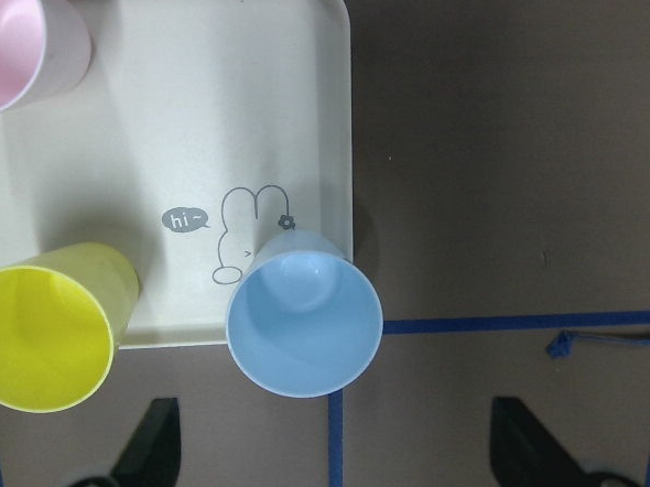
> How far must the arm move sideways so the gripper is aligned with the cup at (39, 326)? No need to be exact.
Roughly 158 millimeters left.
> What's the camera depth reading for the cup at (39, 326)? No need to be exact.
It's 283 millimeters away.
